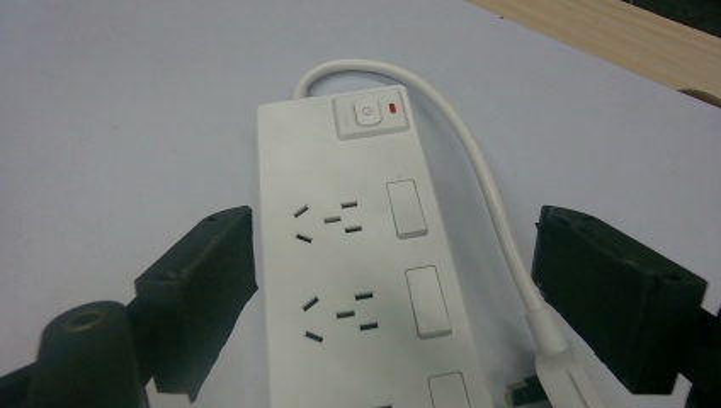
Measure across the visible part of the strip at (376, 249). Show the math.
True size ≈ 8.3 cm
Endpoints: (265, 257), (448, 245)
Size in pixels = √((448 − 265)² + (257 − 245)²) = 183 px
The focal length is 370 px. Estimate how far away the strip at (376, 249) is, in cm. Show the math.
Depth = focal length × true size ÷ size in pixels = 370 × 8.3 ÷ 183 = 16.8 cm
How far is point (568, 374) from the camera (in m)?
0.134
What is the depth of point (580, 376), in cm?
13.2
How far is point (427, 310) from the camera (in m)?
0.153
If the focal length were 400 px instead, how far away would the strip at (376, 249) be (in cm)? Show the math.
Depth = focal length × true size ÷ size in pixels = 400 × 8.3 ÷ 183 = 18.1 cm
